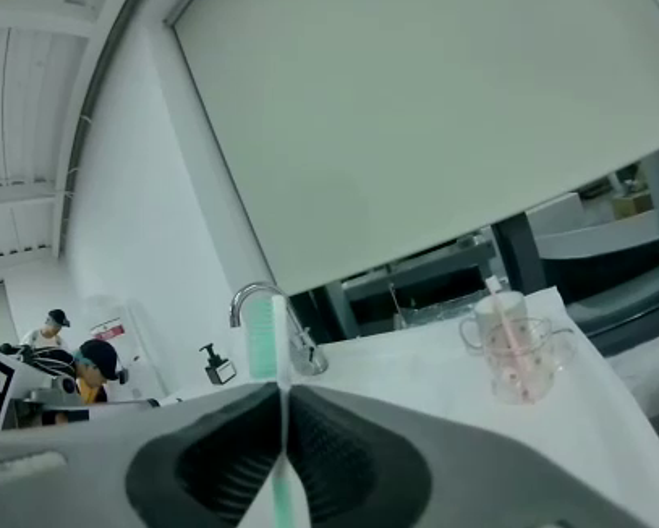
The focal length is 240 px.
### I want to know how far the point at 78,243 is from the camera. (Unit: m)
That's 1.771 meters.

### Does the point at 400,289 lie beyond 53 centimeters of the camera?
yes

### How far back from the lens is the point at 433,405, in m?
0.330 meters.

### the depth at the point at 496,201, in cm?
I'd estimate 53.7 centimeters.

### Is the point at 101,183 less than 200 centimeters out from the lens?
yes

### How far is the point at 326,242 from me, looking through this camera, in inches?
Estimated at 29.7 inches.

